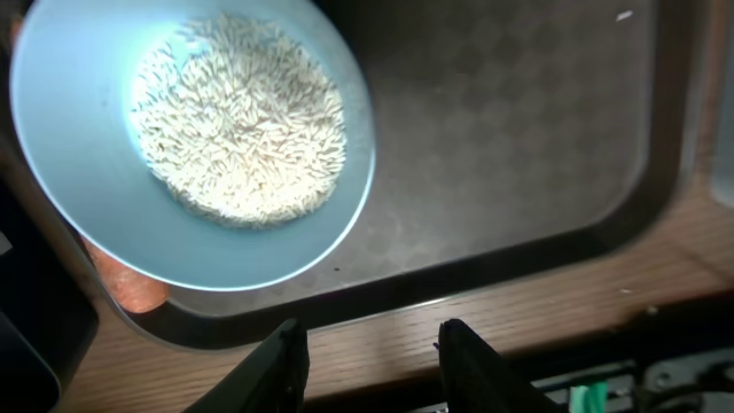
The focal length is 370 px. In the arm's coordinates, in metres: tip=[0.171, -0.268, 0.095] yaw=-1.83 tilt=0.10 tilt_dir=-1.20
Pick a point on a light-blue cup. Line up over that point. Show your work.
Light-blue cup: pixel (87, 38)
Where the gripper would land: (351, 195)
Gap right in the image ≈ -0.093 m
Gap up in the image ≈ 0.073 m
Image right, in the arm's axes = (cos(yaw), sin(yaw)) = (cos(-1.83), sin(-1.83)) = (-0.256, -0.967)
Image up, in the arm's axes = (-sin(yaw), cos(yaw)) = (0.967, -0.256)
Move = gap right * image right + gap up * image up = -0.093 * (-0.256, -0.967) + 0.073 * (0.967, -0.256) = (0.094, 0.071) m
Goal = tip + move = (0.171, -0.268) + (0.094, 0.071) = (0.265, -0.197) m
Length of the move = sqrt(0.094^2 + 0.071^2) = 0.118 m
Already lined up (within 0.02 m)? 0.118 >= 0.02, so no
